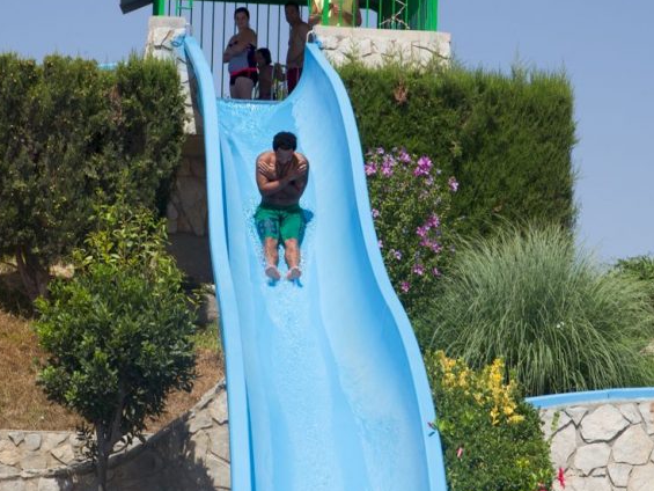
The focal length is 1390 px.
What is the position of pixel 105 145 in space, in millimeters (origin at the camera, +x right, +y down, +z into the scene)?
(-2490, -1127, 15603)

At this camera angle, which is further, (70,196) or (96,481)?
(70,196)

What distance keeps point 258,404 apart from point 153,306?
155 cm

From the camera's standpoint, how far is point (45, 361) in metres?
14.5

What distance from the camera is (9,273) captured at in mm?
17014

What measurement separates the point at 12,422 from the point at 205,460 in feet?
7.94

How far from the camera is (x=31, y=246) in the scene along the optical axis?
50.8ft

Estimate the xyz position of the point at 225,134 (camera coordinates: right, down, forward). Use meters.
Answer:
(-1.07, -1.16, 14.62)

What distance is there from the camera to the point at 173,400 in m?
14.0

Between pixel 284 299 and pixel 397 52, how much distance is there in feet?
20.7

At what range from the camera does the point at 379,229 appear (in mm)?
13738

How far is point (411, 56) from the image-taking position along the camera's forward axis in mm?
16912

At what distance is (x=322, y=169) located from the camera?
13.6 metres

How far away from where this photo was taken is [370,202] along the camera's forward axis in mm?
13990

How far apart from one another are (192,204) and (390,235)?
181 inches

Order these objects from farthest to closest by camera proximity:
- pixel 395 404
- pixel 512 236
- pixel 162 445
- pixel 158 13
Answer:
pixel 158 13
pixel 512 236
pixel 162 445
pixel 395 404

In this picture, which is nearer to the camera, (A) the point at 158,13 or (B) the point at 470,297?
(B) the point at 470,297

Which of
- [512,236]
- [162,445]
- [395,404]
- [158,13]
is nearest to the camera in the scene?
[395,404]

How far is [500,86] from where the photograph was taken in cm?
1604

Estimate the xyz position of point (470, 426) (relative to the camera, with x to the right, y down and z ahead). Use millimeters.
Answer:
(998, 1260, 9737)

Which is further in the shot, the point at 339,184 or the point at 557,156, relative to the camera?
the point at 557,156

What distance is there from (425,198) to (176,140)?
340 cm

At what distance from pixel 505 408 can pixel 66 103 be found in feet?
24.0
